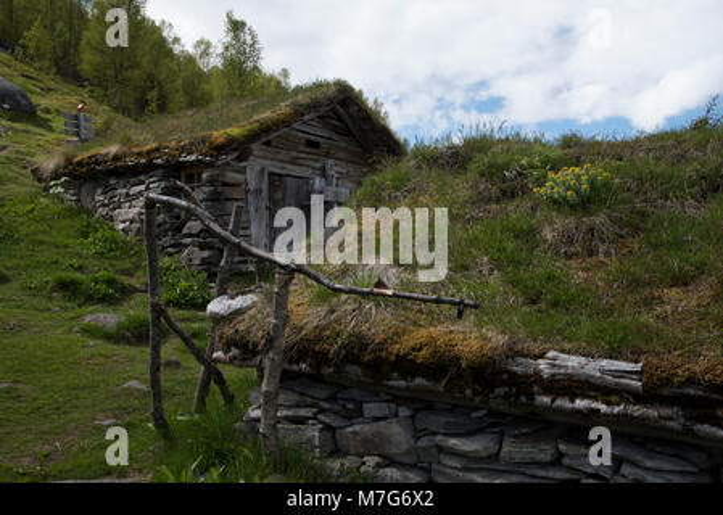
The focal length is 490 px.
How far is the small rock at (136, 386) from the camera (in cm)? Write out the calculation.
Opposite edges: (121, 384), (147, 388)
Physical size ≈ 28.0 cm
Apparent size = √((147 - 121)² + (388 - 384)²) = 26 px
Distance from the camera = focal length · physical size / apparent size = 490 · 28.0 / 26 = 527.7 cm
